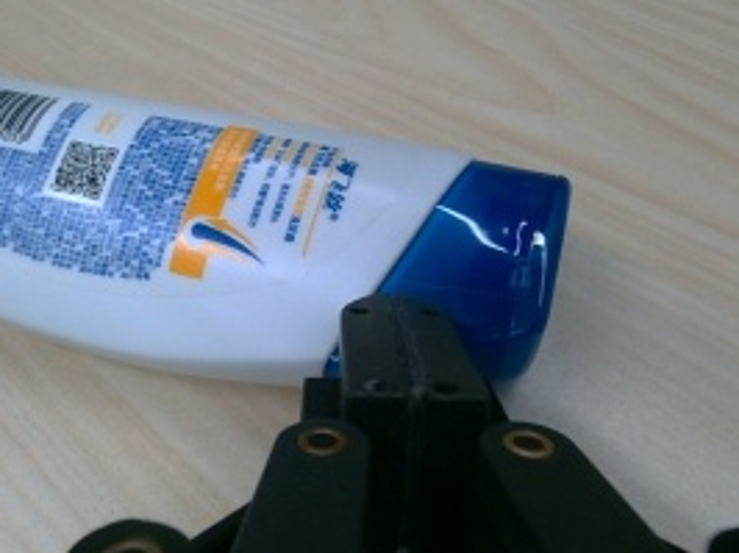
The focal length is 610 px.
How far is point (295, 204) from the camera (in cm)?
11.7
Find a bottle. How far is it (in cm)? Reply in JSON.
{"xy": [168, 234], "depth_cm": 12.0}
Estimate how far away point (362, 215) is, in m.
0.115
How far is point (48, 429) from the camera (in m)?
0.140
